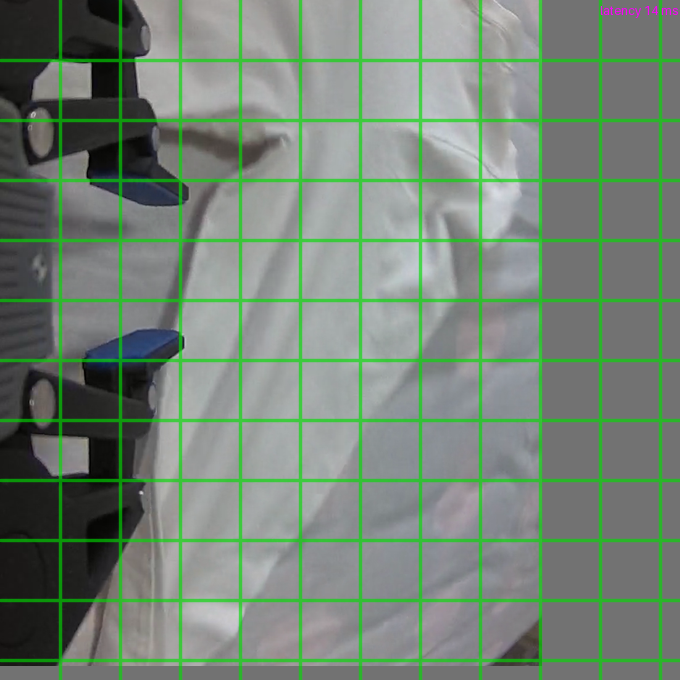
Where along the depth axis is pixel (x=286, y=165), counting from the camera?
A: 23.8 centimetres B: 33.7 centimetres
A: 23.8 centimetres
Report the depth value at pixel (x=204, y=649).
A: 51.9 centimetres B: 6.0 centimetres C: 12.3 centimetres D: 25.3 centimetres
D: 25.3 centimetres
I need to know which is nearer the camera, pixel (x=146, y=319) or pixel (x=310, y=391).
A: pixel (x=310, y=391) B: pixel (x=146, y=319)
B: pixel (x=146, y=319)
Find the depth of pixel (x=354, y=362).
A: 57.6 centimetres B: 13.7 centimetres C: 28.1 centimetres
C: 28.1 centimetres
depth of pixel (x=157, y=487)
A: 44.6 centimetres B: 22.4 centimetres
B: 22.4 centimetres
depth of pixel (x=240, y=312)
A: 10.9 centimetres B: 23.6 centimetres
B: 23.6 centimetres
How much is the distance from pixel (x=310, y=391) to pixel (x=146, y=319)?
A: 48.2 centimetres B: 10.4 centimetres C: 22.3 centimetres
B: 10.4 centimetres
